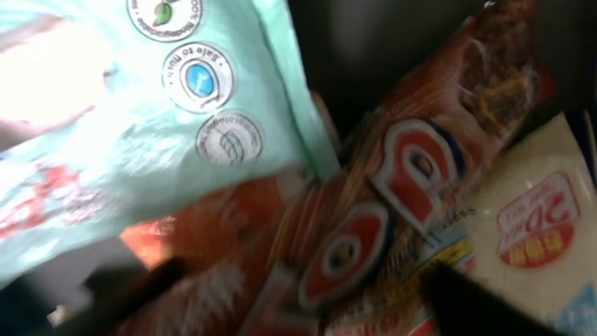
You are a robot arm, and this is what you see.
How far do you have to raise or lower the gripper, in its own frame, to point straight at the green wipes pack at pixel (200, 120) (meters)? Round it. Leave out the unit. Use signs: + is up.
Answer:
0.05
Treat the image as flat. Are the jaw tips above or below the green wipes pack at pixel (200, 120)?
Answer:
below
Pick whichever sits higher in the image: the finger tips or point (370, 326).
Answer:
the finger tips
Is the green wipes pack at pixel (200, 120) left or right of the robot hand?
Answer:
left
